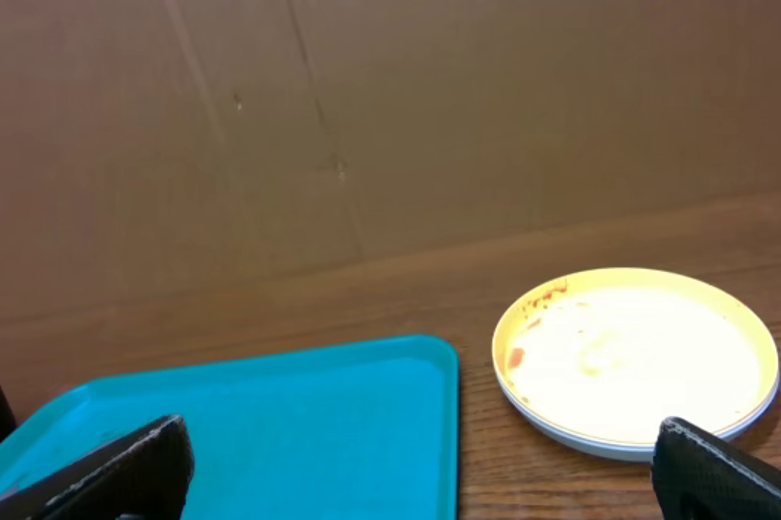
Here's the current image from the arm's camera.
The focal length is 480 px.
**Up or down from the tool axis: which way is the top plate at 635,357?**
Down.

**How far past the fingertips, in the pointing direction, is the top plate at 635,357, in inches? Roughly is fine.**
Roughly 9 inches.

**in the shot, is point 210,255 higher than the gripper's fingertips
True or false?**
True.

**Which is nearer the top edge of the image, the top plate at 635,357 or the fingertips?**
The top plate at 635,357.

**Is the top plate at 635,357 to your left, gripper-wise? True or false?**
false

